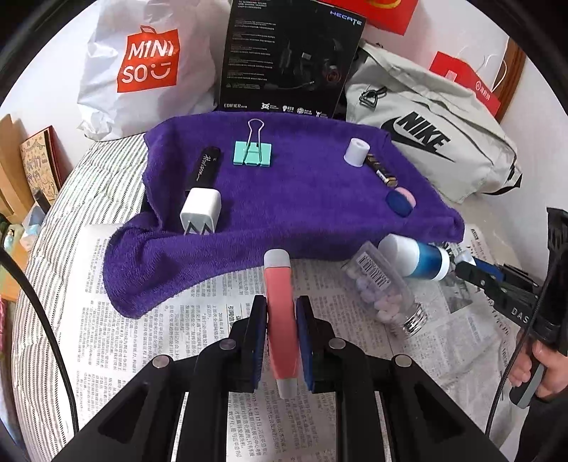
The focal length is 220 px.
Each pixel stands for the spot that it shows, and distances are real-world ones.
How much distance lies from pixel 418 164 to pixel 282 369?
39.1 centimetres

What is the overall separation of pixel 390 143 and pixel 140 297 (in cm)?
38.1

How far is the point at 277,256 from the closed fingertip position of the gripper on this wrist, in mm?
29

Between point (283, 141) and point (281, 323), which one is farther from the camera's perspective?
point (283, 141)

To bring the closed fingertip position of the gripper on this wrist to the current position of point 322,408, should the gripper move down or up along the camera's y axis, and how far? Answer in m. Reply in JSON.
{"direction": "down", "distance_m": 0.073}

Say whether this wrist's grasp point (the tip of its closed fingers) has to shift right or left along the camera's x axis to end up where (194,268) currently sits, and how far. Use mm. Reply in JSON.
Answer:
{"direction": "left", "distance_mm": 60}

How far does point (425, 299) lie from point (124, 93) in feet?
1.435

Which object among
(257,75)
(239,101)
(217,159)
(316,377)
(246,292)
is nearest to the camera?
(316,377)

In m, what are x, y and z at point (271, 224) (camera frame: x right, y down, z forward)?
(-0.008, -0.020, 0.191)

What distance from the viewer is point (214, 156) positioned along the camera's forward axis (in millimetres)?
219

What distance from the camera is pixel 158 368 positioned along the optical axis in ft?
0.193

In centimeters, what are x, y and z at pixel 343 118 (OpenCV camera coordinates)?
(13.2, -26.9, 38.6)

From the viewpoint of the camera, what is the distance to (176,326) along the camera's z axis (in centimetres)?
13.2

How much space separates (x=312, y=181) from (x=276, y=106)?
197 mm

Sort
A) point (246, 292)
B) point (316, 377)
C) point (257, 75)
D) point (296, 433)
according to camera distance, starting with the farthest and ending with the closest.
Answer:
point (257, 75) > point (246, 292) > point (296, 433) > point (316, 377)

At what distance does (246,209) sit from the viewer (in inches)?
7.70

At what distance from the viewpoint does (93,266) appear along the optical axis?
0.447 ft

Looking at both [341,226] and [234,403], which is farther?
[341,226]

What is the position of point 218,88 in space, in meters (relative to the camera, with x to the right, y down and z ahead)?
(-0.107, -0.272, 0.292)

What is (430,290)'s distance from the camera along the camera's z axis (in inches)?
7.40

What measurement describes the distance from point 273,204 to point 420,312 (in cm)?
16.1

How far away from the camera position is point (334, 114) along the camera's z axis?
388 mm

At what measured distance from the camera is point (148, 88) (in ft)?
0.619

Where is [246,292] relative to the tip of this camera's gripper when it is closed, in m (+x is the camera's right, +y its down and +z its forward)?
(-0.025, -0.001, 0.027)

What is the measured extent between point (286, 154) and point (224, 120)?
0.096 m

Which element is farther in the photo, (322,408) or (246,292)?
(246,292)

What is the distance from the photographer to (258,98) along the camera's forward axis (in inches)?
12.11
